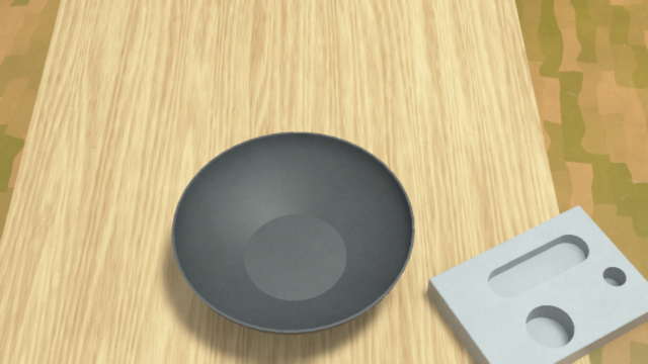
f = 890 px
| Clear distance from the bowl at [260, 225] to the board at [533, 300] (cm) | 2.2 cm |
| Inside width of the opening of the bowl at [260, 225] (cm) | 15.0 cm |
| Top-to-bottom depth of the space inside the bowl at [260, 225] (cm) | 3.8 cm |
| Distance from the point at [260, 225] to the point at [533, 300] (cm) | 18.7 cm |
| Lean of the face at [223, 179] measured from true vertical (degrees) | 42 deg |
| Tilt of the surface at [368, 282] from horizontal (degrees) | 36 deg |
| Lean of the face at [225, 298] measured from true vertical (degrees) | 51 deg |
